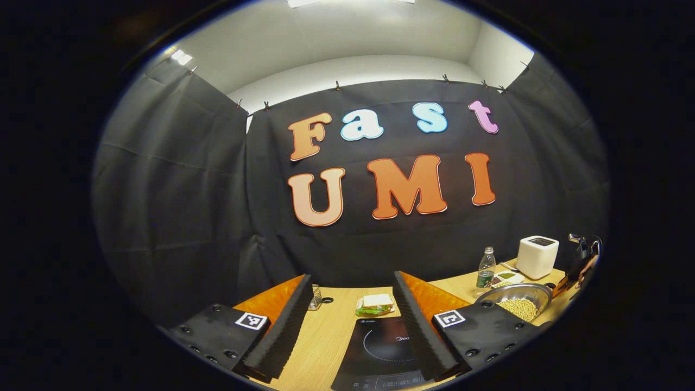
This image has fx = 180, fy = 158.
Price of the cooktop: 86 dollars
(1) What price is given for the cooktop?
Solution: 86 dollars
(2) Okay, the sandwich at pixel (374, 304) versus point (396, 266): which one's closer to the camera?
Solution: The sandwich at pixel (374, 304)
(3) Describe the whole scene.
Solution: A wooden table holds a black cooktop, what looks like a packaged sandwich, a bottle, a metal bowl of pale yellowish pieces and a white box-shaped item. Two gripper jaws with black-and-white square markers reach in from the bottom of the view. Behind the table, black curtains hang around the space, with big letters reading "Fast UMI" on them.
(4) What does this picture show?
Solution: It shows a fisheye view of a gripper's two jaws over a wooden table with a black cooktop and some food items, in front of a black curtain with large colourful letters on it.
